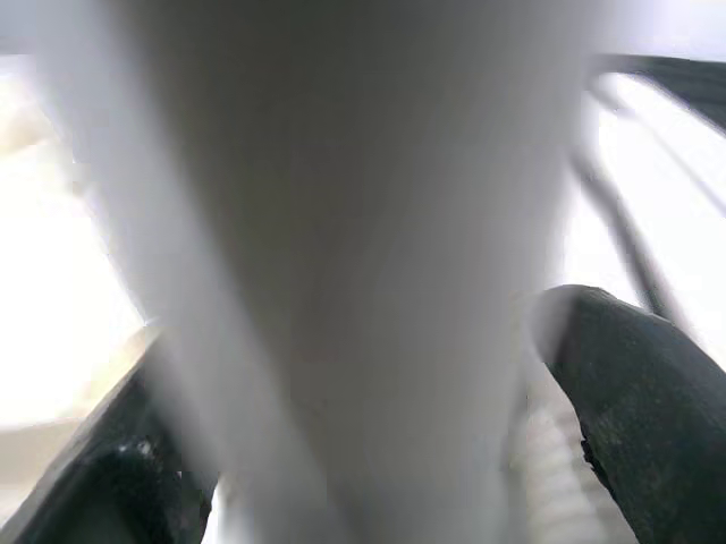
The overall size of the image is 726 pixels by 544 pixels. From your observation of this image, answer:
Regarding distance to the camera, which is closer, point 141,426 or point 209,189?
point 141,426

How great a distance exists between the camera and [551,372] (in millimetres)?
82

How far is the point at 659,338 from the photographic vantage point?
0.224 feet

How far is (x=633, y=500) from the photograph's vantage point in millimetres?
68

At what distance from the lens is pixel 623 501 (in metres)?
0.073

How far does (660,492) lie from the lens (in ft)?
0.203

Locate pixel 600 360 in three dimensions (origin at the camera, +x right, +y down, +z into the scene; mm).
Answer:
(39, 15, 74)

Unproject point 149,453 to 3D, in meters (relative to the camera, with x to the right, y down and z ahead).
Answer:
(-0.028, 0.025, 0.061)

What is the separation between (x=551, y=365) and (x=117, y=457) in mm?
65

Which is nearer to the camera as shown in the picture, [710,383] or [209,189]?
[710,383]

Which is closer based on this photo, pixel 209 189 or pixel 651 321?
pixel 651 321

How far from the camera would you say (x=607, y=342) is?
7.2 cm

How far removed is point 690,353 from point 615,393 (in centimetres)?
1.2

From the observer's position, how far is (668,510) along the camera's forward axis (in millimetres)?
60

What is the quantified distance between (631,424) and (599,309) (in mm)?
17

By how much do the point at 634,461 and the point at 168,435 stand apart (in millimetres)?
68

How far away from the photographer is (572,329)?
7.0cm

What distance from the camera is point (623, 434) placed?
0.224 feet

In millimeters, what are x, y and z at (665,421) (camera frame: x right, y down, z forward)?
(41, 21, 61)
